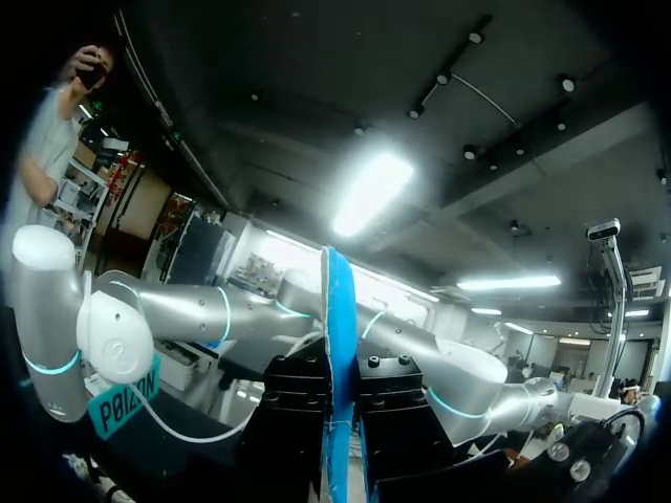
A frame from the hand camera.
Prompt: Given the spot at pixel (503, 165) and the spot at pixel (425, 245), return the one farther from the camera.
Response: spot at pixel (425, 245)

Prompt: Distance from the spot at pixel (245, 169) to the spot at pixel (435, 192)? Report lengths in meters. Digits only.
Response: 4.10

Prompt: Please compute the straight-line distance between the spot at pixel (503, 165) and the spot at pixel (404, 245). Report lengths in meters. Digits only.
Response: 3.53

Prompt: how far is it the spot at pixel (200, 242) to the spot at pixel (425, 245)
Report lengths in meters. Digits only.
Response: 4.33

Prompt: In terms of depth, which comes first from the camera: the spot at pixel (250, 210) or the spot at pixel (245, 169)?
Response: spot at pixel (245, 169)

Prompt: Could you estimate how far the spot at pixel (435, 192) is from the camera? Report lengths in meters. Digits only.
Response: 2.84

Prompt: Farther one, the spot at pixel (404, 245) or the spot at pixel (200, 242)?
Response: spot at pixel (404, 245)

